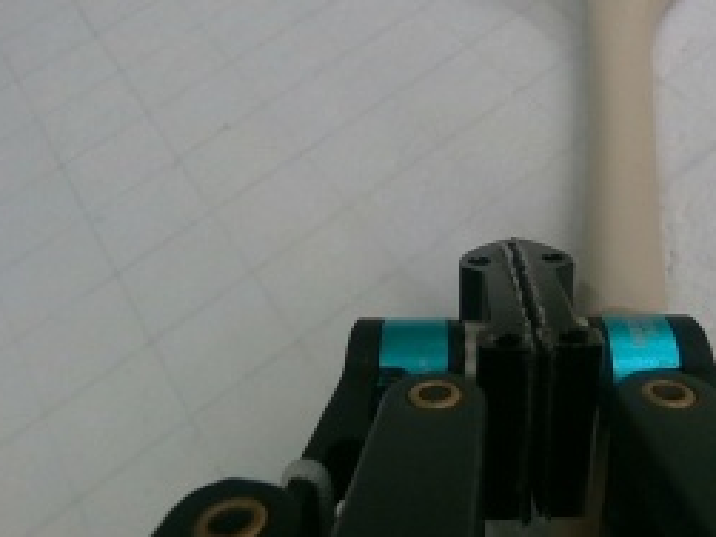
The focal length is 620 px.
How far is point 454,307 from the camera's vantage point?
11.5 cm

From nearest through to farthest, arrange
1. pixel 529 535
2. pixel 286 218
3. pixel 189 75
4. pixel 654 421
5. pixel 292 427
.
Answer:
pixel 654 421 → pixel 529 535 → pixel 292 427 → pixel 286 218 → pixel 189 75

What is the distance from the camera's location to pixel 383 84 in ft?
0.48

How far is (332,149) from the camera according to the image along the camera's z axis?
0.464 feet

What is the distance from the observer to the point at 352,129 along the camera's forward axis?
143 mm

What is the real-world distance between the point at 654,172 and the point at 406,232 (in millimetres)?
51

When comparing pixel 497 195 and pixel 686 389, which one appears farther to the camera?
pixel 497 195

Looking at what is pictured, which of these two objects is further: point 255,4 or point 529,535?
point 255,4

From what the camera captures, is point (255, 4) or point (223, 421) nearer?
point (223, 421)

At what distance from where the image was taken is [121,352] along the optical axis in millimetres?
130

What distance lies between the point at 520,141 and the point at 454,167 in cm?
1.5

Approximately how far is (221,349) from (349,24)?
8.9cm

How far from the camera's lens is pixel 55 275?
0.14 meters

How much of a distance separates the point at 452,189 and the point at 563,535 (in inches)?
2.87

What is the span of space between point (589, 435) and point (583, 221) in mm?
55

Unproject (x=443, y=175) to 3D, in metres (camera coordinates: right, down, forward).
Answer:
(0.018, -0.020, 0.130)

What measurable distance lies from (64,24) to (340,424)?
0.544 feet

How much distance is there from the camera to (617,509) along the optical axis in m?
0.07

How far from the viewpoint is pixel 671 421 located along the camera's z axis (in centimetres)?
5.9

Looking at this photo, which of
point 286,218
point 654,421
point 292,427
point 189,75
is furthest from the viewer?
point 189,75

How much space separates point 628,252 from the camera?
0.10m

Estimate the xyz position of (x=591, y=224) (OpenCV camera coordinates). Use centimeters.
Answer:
(4.4, -0.8, 11.2)

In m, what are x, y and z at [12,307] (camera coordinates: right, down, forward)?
(-0.073, 0.008, 0.143)
